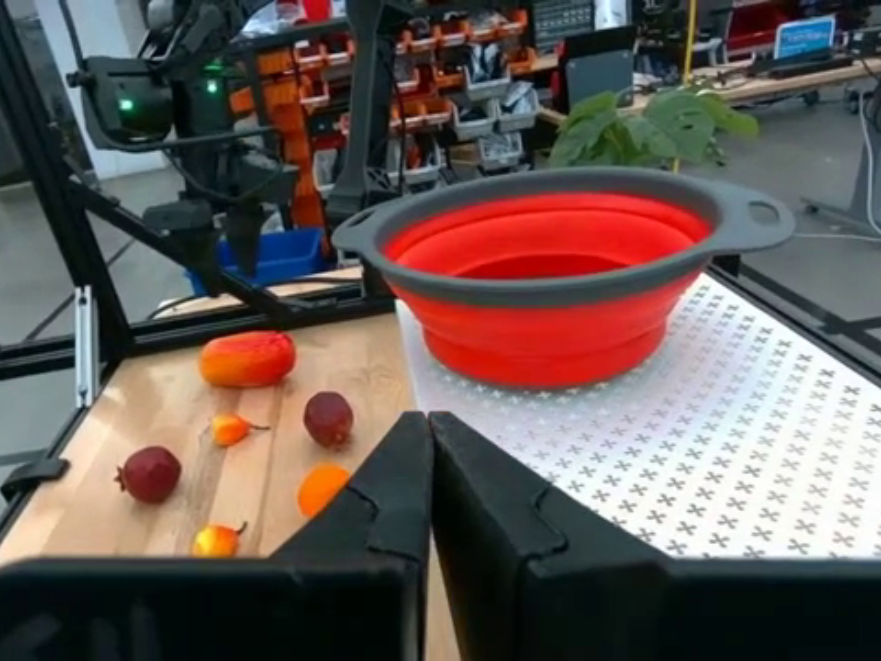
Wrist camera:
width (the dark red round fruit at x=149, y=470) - 4.8 cm
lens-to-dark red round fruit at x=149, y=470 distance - 50.1 cm
